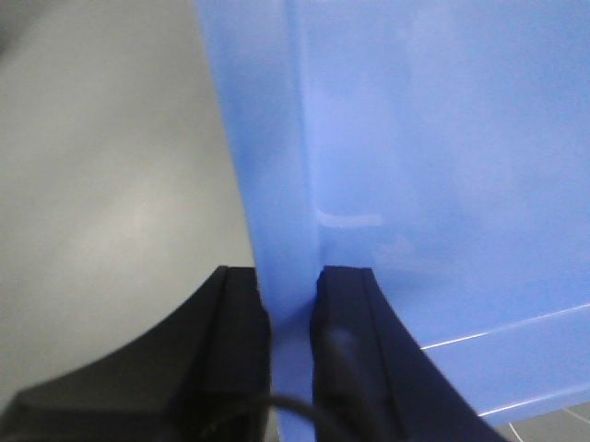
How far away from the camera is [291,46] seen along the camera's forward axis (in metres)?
0.133

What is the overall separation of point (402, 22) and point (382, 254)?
0.080 m

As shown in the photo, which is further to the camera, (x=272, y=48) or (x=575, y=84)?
(x=575, y=84)

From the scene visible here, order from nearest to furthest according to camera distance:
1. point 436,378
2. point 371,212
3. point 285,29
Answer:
point 436,378, point 285,29, point 371,212

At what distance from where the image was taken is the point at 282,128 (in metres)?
0.100

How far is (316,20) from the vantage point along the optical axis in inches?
5.21

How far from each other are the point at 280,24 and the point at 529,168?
106mm

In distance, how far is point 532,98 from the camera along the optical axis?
0.148m

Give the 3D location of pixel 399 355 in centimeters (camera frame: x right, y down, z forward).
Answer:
(2.0, 2.6, 7.7)

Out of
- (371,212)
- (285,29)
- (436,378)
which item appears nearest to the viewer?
(436,378)

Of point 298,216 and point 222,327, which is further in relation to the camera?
point 298,216

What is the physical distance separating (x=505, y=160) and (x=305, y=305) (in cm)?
9.5

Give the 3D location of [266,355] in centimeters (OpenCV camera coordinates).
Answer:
(-0.3, 2.9, 8.5)

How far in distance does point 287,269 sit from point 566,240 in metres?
0.123

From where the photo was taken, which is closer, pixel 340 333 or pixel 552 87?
pixel 340 333

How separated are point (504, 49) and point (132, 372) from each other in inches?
5.36

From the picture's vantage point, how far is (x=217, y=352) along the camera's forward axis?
0.264 ft

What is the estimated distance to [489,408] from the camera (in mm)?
177

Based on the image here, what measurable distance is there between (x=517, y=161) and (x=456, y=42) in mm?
48

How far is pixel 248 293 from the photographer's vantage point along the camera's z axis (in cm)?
10.0

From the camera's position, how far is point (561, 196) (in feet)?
0.534

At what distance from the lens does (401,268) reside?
17.2 centimetres

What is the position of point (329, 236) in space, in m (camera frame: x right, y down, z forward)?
(0.016, 0.013, 0.161)
